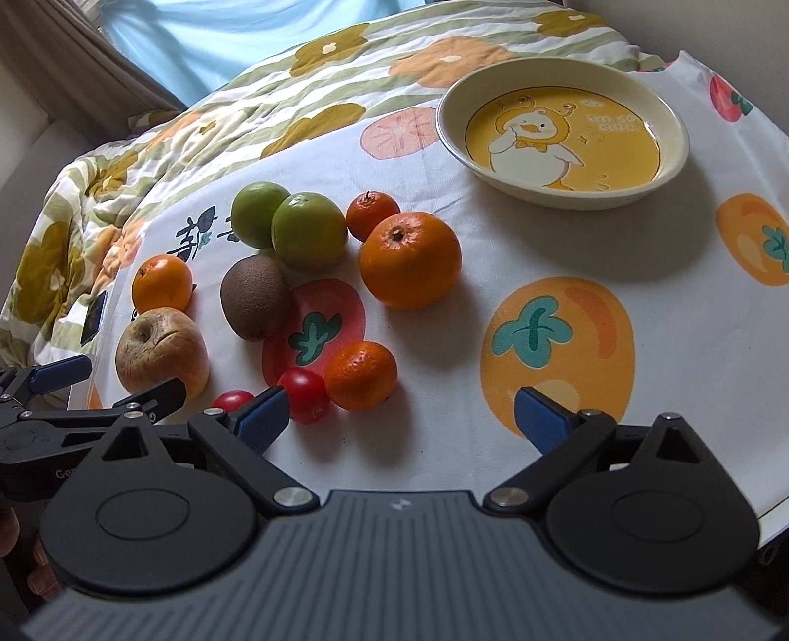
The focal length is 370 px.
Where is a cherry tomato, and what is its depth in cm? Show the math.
Pixel: (305, 388)
Edges: (294, 367), (316, 420)
Span in pixels = sqrt((316 - 294)**2 + (420 - 367)**2) = 57 px
Physical span ~ 3.2 cm
Distance from the camera = focal length * physical span / span in pixels = 370 * 3.2 / 57 = 20.8 cm
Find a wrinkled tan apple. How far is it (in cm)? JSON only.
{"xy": [162, 345], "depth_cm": 19.6}
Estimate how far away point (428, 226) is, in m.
0.195
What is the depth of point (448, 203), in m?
0.255
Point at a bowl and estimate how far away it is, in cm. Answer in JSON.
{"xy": [557, 132], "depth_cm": 25.5}
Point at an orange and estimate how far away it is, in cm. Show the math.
Pixel: (409, 259)
Edges: (365, 282), (456, 237)
Span in pixels = sqrt((456 - 365)**2 + (282 - 237)**2) = 102 px
Physical span ~ 5.7 cm
Distance from the camera = focal length * physical span / span in pixels = 370 * 5.7 / 102 = 20.7 cm
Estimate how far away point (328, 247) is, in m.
0.235
